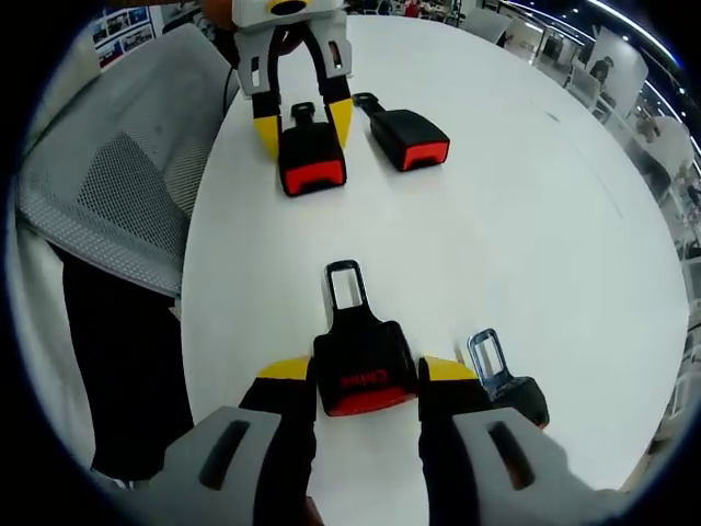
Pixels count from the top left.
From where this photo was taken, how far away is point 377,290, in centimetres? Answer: 15.1 cm
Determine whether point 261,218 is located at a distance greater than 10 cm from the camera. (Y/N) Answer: Y
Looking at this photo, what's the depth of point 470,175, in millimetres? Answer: 203 mm
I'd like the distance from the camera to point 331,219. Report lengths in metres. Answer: 0.175 m
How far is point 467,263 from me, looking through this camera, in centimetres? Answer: 16.1 cm
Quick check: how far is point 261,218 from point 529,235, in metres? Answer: 0.242 m
